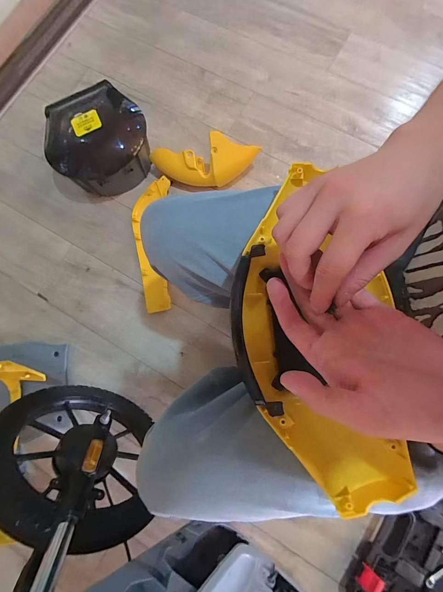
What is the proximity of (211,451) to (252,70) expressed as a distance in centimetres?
121.9

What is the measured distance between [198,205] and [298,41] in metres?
1.09

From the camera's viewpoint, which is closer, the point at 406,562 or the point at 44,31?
the point at 406,562

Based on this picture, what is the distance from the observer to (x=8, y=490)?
457 millimetres

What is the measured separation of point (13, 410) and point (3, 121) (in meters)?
0.97

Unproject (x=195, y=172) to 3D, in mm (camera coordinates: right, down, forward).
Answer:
(-79, -373, 843)

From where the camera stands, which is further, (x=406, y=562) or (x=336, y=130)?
(x=336, y=130)

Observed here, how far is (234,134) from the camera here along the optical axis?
0.96 metres

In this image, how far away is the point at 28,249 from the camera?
2.913 feet

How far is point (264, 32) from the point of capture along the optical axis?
3.412ft

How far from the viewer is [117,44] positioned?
1023 mm

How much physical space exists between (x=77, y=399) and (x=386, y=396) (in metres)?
0.75

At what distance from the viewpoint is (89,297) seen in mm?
867

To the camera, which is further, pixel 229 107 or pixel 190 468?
pixel 229 107

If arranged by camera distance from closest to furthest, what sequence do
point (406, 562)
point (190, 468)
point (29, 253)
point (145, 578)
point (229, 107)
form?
point (190, 468) → point (145, 578) → point (406, 562) → point (29, 253) → point (229, 107)

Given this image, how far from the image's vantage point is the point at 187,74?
3.298 ft

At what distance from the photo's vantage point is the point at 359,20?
1.03 meters

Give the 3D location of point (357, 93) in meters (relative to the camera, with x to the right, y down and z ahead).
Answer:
(0.480, -0.715, 0.984)

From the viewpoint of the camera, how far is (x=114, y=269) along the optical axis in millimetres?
879

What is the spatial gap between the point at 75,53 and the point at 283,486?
4.700ft

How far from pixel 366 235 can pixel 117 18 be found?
1411 millimetres

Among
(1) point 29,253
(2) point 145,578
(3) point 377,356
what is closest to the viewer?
(3) point 377,356

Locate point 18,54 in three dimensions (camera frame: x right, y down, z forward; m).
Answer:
(-0.733, -0.872, 1.006)
